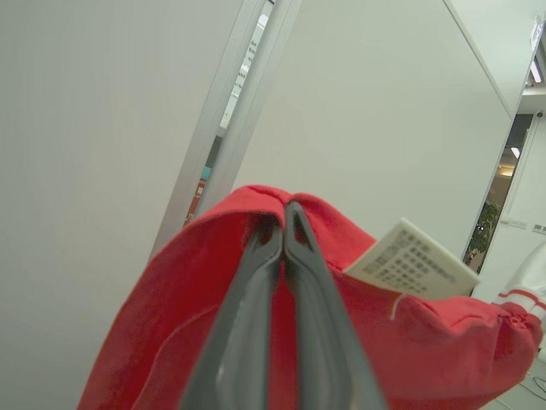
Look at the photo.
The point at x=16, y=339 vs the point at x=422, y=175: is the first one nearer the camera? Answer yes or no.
yes

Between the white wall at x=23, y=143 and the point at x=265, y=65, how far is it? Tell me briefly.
Approximately 328 millimetres.

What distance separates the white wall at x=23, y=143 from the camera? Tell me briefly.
Around 307 millimetres.

